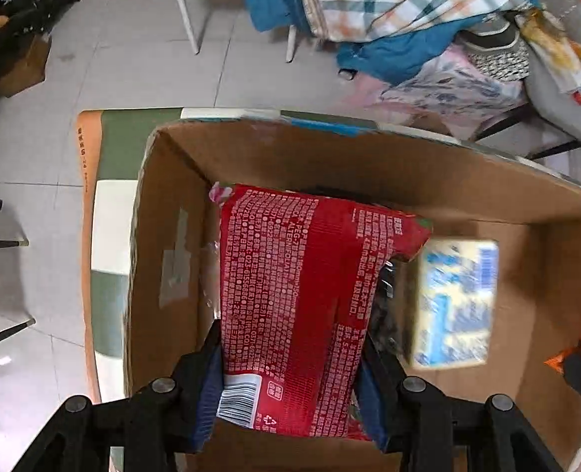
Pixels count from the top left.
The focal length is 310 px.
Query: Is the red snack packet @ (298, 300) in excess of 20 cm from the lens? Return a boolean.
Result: false
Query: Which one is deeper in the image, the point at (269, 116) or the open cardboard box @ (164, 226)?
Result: That would be the open cardboard box @ (164, 226).
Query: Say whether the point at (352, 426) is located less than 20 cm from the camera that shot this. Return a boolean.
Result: true
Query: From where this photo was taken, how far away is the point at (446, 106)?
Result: Close to 81.6 cm.
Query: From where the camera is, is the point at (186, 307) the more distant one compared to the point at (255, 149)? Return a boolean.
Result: true
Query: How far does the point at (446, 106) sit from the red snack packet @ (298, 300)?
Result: Looks like 97.7 cm.
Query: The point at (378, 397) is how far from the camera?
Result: That's 7.3 cm.
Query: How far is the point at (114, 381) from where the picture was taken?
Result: Estimated at 21.1 cm.
